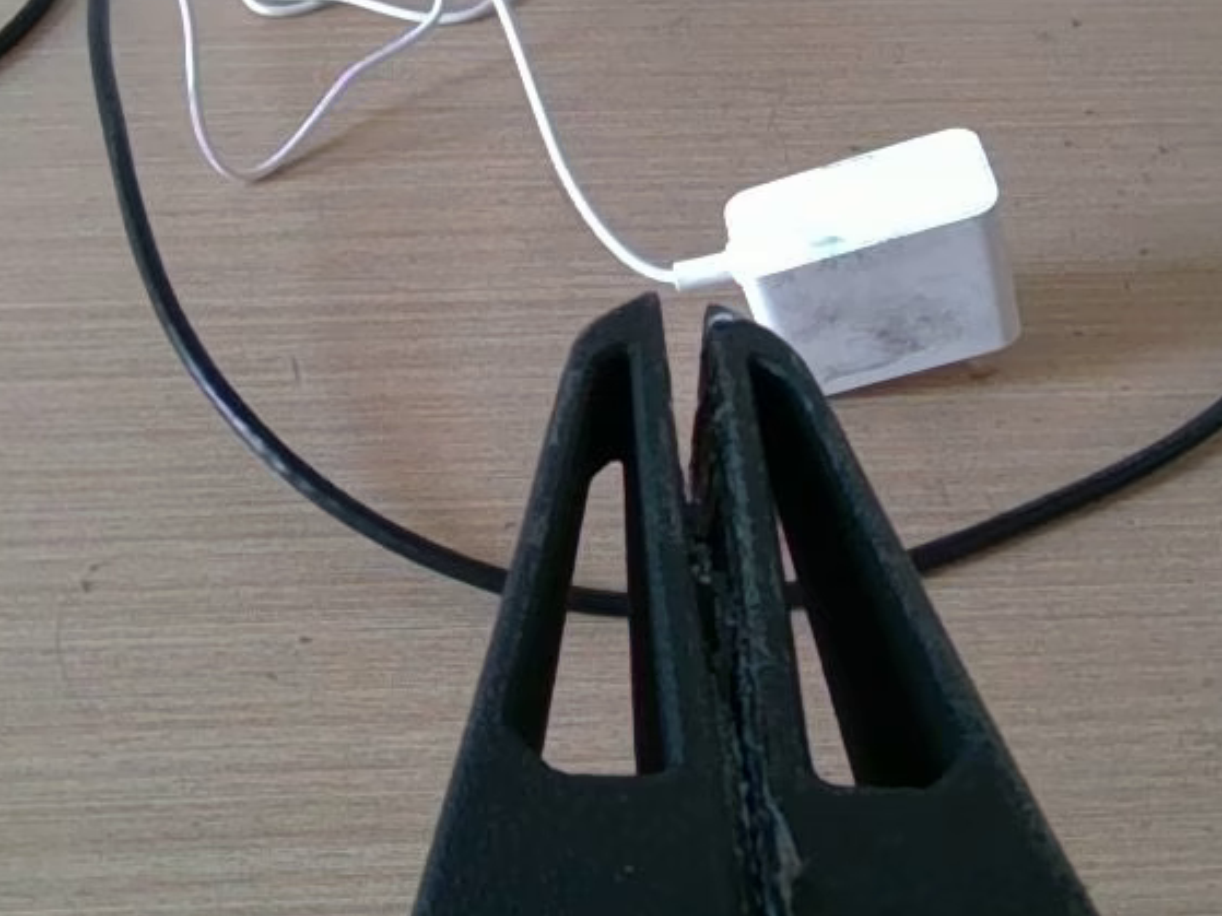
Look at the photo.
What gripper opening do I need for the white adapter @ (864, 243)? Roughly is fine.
6 cm
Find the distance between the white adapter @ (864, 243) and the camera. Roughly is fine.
31 cm
